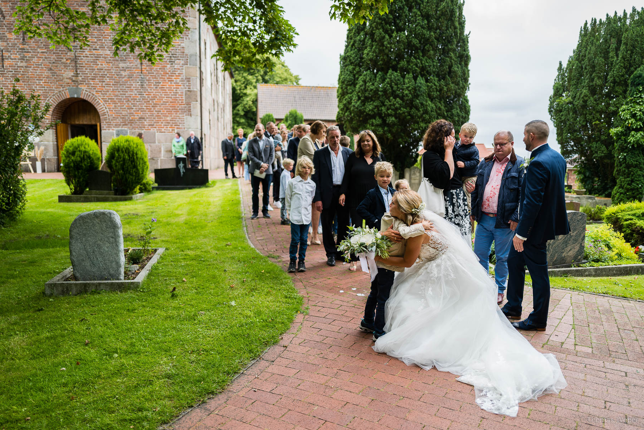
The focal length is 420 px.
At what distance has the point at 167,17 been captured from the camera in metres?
9.53

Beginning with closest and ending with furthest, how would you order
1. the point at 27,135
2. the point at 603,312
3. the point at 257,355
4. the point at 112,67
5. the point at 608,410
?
the point at 608,410 → the point at 257,355 → the point at 603,312 → the point at 27,135 → the point at 112,67

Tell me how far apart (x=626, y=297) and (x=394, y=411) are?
4.60 metres

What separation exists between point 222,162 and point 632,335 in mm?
29523

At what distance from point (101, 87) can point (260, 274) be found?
659 inches

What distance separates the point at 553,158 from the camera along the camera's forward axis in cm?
446

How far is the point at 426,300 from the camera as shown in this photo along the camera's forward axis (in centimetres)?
413

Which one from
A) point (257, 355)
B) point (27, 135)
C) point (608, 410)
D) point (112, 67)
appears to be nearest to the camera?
point (608, 410)

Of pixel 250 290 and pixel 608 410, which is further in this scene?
pixel 250 290

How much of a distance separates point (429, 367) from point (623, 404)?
4.83 feet

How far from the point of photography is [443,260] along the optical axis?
420 centimetres

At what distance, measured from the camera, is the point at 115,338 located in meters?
4.30

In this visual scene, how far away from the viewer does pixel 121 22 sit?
9.65 meters

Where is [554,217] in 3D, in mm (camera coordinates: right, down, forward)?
(2492, 31, 4531)

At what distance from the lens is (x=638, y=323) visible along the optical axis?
4938mm

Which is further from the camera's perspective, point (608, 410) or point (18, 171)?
point (18, 171)

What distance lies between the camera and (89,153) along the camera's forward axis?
13297 millimetres

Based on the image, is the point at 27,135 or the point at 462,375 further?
the point at 27,135

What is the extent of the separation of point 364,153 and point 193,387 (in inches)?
163

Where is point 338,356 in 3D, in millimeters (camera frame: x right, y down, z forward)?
(157, 1356, 4066)

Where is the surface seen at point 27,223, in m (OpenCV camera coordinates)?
(-7.00, 0.20, 10.02)

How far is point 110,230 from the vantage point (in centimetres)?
571

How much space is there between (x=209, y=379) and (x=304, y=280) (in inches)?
113
